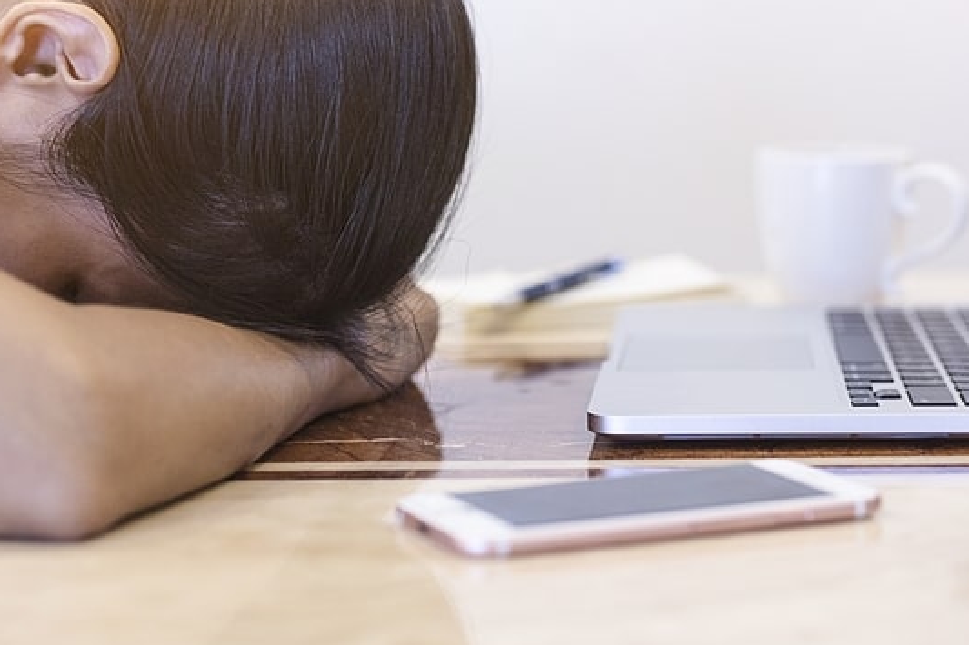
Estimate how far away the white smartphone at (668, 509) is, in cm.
56.6
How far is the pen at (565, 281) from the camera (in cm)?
112.9
